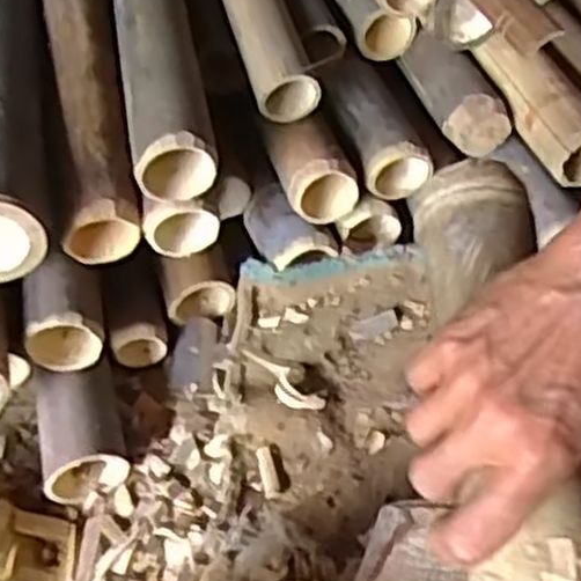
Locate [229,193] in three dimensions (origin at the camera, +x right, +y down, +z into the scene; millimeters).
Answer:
(-50, -82, 775)

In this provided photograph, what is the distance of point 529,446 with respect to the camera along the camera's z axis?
1.288 ft

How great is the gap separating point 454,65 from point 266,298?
25.0cm

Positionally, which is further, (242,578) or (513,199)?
(242,578)

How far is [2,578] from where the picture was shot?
623mm

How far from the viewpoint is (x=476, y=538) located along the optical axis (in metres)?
0.402

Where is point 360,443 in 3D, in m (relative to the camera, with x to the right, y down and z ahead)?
(0.051, 0.107, 0.670)

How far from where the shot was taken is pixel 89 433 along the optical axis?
2.126ft

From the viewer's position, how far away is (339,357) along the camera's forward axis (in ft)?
2.332

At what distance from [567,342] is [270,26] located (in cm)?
39.9

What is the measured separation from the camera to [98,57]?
0.733 metres

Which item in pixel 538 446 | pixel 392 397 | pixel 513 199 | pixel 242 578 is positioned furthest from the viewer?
pixel 392 397

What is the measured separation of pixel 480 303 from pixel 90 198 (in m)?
0.324

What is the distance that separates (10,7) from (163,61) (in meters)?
0.192

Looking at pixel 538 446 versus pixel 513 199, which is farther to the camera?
pixel 513 199

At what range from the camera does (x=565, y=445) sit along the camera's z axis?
0.394 m

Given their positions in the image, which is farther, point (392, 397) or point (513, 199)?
point (392, 397)

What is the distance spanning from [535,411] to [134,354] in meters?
0.396

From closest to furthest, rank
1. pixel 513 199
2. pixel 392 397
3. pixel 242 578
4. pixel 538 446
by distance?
pixel 538 446
pixel 513 199
pixel 242 578
pixel 392 397

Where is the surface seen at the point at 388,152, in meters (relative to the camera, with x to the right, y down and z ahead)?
(0.077, -0.109, 0.713)

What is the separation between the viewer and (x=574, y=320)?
0.410 metres

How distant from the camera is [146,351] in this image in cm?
73.4

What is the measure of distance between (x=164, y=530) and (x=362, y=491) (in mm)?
137
